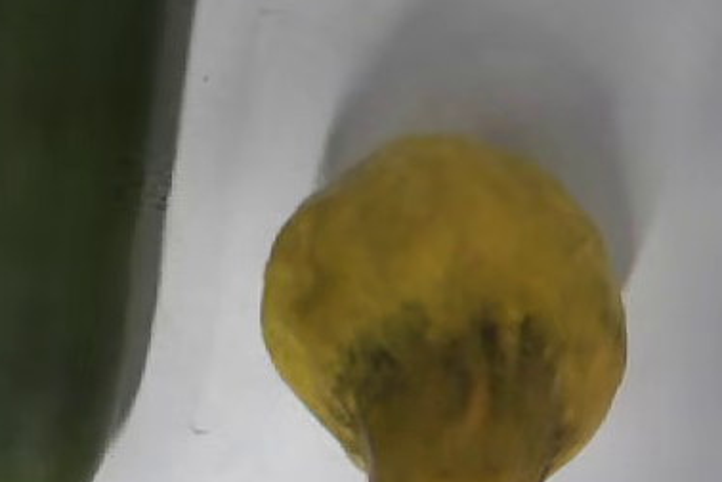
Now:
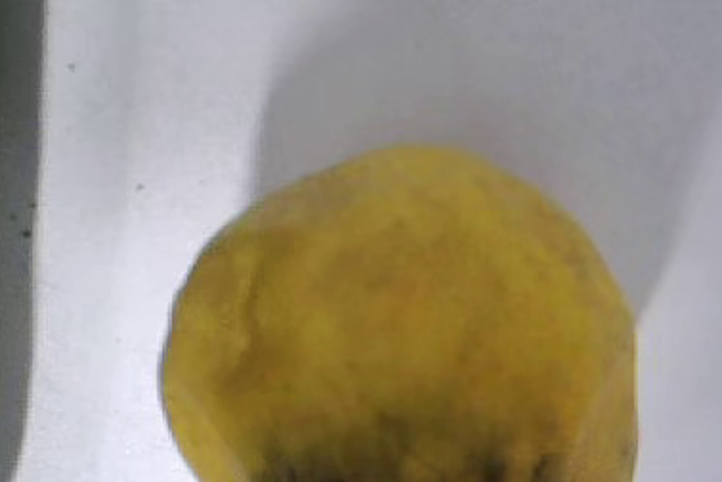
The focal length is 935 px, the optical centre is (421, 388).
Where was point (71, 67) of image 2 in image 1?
[204, 81]
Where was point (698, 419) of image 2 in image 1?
[676, 369]
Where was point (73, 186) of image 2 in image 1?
[198, 170]
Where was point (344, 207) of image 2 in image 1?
[397, 165]
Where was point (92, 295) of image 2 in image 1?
[205, 256]
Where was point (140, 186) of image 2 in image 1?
[247, 171]
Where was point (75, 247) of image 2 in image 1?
[196, 218]
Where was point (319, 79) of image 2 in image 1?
[383, 90]
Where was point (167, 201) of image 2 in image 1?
[266, 183]
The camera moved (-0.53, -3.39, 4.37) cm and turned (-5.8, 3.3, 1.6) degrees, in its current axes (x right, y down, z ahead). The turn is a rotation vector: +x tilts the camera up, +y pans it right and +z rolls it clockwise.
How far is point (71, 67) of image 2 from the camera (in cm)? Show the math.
In image 1: (204, 81)
Lens distortion: small
Without the rotation = (204, 81) rotated by (5.8, -3.3, -1.6) degrees = (126, -26)
Shift in y = -26 − 67 = -93 px
Pixels from centre = -26 − 388 = -414 px
Depth = (focal length × move down − pixels from centre × move ahead) ÷ shift = (935 × (-3.39) − (-414) × 4.37) ÷ (-93) = (-3169.65 − (-1809.18)) ÷ (-93) = -1360.47 ÷ (-93) = 14.6 cm
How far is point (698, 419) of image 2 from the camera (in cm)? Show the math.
In image 1: (676, 369)
Lens distortion: small
Without the rotation = (676, 369) rotated by (5.8, -3.3, -1.6) degrees = (619, 268)
Shift in y = 268 − 419 = -151 px
Pixels from centre = 268 − 388 = -120 px
Depth = (focal length × move down − pixels from centre × move ahead) ÷ shift = (935 × (-3.39) − (-120) × 4.37) ÷ (-151) = (-3169.65 − (-524.4)) ÷ (-151) = -2645.25 ÷ (-151) = 17.5 cm
